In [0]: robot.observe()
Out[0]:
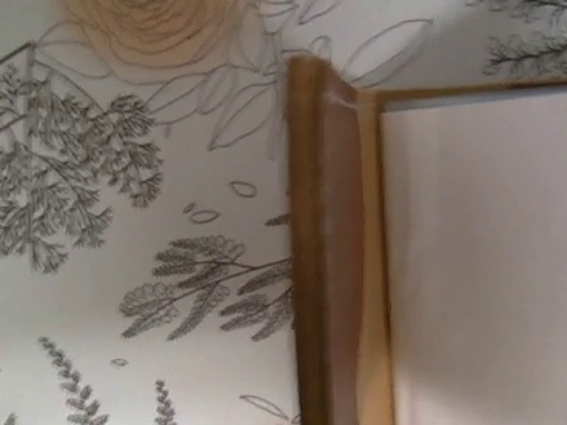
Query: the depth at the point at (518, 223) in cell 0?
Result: 11.2 centimeters
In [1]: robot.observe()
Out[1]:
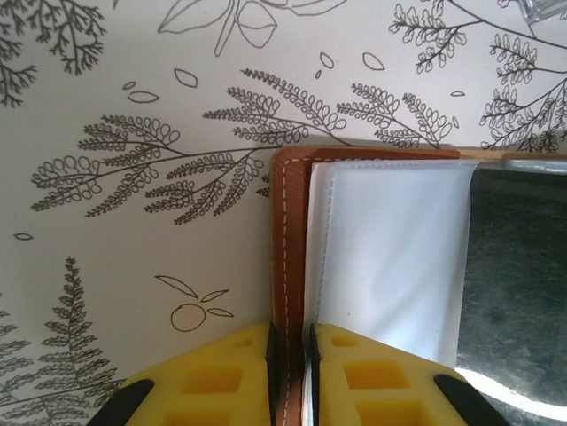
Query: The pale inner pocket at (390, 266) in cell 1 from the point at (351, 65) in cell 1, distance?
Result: 5.6 centimeters
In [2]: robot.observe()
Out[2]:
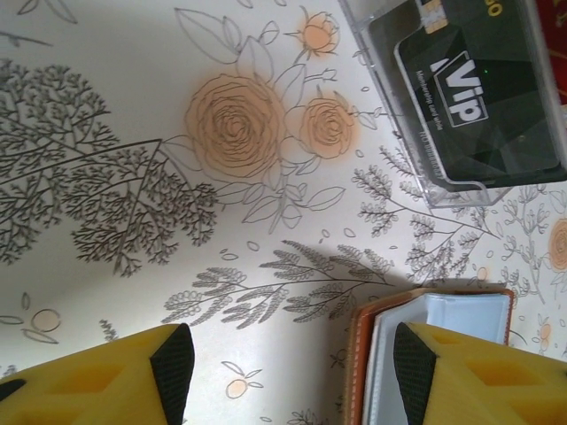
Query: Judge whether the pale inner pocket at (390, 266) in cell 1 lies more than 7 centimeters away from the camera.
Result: yes
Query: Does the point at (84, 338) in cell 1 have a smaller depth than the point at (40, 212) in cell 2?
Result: yes
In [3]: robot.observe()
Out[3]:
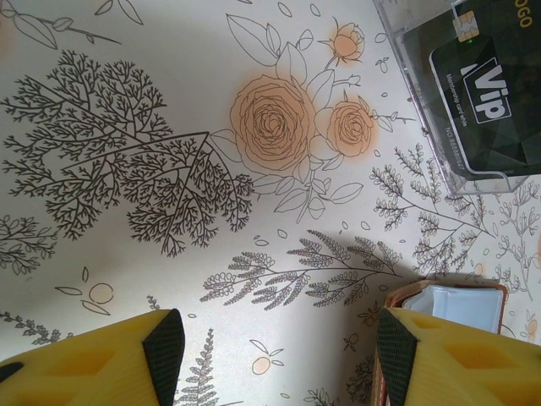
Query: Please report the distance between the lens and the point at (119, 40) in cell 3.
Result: 10.9 centimeters
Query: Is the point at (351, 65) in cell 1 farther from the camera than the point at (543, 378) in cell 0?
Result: no
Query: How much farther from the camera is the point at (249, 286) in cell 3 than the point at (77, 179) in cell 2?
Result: 2.9 centimeters
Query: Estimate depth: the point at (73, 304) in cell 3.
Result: 10.7 centimeters
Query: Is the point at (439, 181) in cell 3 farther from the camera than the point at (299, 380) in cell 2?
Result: yes
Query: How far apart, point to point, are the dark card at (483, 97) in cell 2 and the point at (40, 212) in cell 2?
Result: 16.8 centimeters
